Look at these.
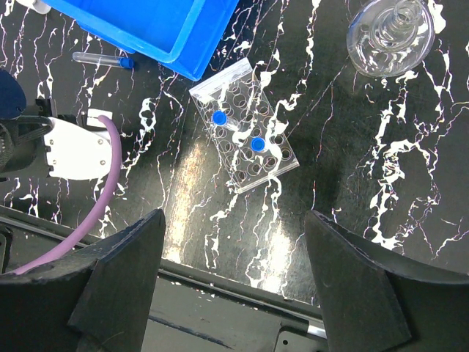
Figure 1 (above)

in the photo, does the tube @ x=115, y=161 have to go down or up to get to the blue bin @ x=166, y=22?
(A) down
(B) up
(B) up
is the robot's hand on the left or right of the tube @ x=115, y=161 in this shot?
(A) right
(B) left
(A) right
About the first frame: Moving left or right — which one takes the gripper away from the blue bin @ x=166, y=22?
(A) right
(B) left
(A) right
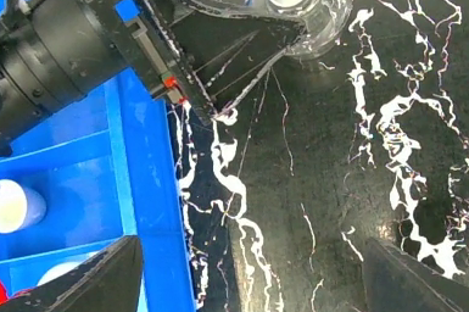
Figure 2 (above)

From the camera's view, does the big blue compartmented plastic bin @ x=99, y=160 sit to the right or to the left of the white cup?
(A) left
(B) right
(B) right
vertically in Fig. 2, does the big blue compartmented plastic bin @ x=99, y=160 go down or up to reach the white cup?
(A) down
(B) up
(A) down
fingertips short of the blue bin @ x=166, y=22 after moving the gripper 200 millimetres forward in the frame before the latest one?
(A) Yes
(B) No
(A) Yes
